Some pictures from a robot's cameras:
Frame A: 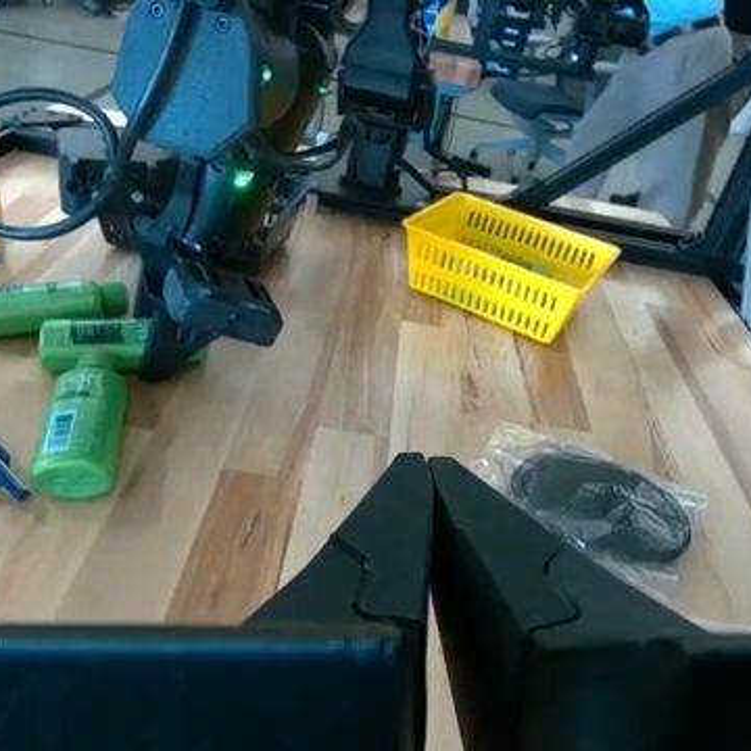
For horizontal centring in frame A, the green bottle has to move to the right.
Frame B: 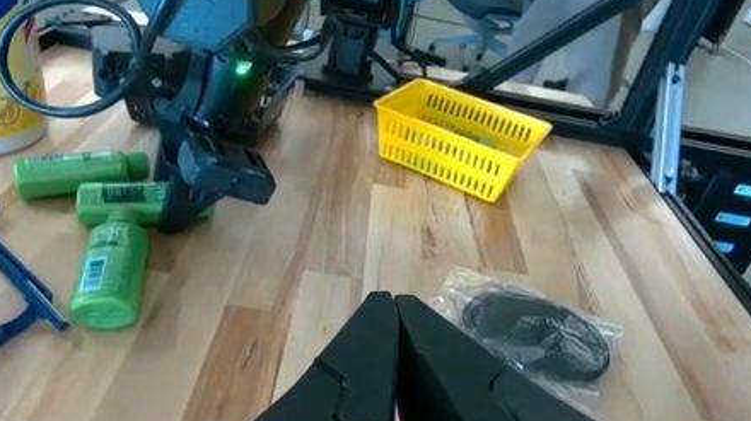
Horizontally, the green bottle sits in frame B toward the left.
